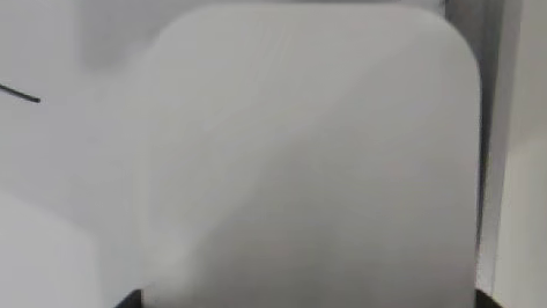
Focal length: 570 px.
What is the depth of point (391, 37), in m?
0.10
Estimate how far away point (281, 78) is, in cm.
9.9
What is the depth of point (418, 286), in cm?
10.4
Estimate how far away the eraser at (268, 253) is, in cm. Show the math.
True size ≈ 6.0 cm
Edges: (149, 253), (474, 254)
Size in pixels = √((474 - 149)² + (254 - 253)²) = 325 px
Distance from the camera = focal length · true size / size in pixels = 570 · 6.0 / 325 = 10.5 cm
